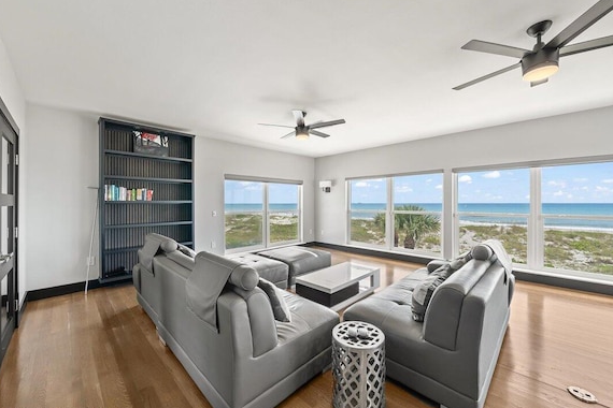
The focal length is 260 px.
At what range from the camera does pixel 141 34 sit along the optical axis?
6.79 ft

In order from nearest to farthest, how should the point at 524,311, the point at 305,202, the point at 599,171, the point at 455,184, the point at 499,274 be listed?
the point at 499,274
the point at 524,311
the point at 599,171
the point at 455,184
the point at 305,202

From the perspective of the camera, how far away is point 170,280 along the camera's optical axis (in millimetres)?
2120

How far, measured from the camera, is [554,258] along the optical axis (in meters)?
3.90

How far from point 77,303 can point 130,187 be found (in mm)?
1819

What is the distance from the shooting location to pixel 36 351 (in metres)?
2.30

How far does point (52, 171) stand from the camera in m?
3.67

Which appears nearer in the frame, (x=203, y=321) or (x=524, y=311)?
(x=203, y=321)

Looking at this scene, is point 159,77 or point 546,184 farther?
point 546,184

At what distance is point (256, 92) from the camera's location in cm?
309

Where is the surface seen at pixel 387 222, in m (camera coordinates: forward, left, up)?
(5.90, -1.90, -0.44)

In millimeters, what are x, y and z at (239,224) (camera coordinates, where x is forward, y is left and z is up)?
(5820, 1495, -476)

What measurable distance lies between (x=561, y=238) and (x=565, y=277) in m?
0.58

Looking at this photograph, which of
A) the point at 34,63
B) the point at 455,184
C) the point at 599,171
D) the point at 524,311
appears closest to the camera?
the point at 34,63

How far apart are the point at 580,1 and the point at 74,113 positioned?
5592 mm

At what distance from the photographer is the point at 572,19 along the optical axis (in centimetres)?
182

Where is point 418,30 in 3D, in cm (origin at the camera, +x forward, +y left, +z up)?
(196, -86, 133)

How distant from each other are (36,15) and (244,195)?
4229 mm

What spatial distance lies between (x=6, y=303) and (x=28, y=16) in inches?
101

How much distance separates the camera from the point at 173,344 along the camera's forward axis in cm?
212

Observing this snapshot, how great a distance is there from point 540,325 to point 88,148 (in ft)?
20.5

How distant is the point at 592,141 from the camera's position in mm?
3550

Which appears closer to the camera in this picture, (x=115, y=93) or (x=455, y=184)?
(x=115, y=93)
